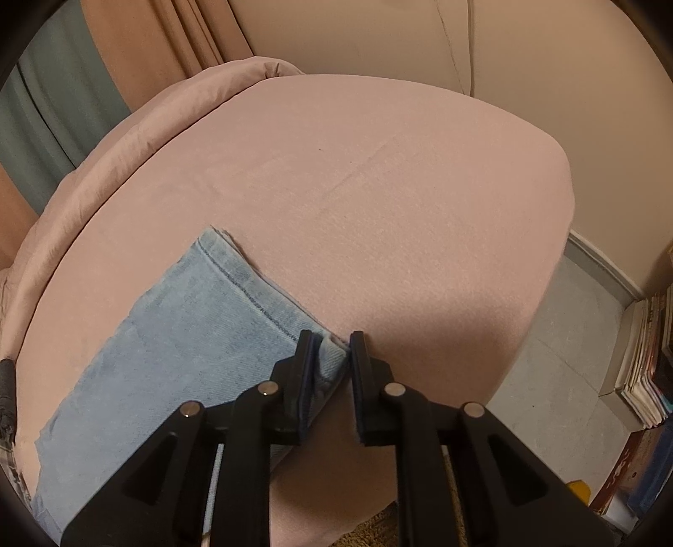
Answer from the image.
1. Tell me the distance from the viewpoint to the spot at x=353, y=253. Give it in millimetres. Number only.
146
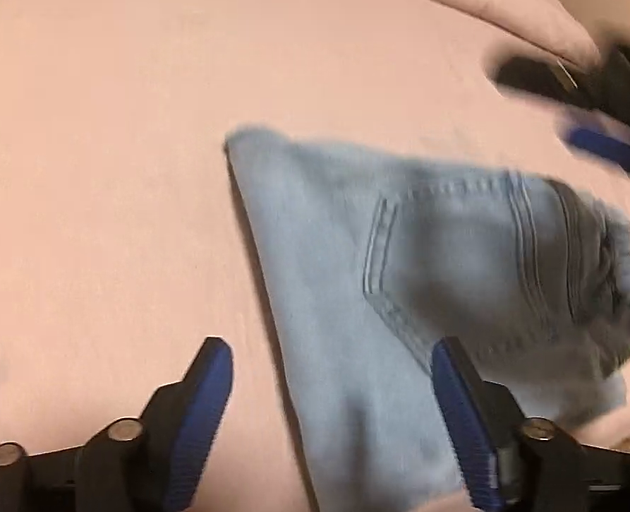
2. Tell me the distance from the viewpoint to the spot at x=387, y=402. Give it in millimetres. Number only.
192
